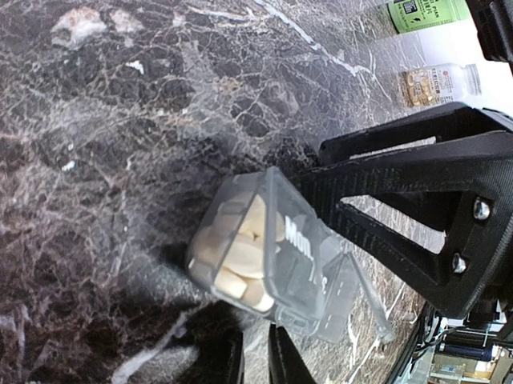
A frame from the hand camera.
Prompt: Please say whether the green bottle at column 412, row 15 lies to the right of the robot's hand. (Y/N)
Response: Y

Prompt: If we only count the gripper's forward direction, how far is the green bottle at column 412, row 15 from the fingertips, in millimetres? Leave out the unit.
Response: 267

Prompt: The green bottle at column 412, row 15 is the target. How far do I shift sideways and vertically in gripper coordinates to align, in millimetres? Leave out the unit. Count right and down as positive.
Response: (204, -190)

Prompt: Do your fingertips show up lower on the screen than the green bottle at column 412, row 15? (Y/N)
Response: Y

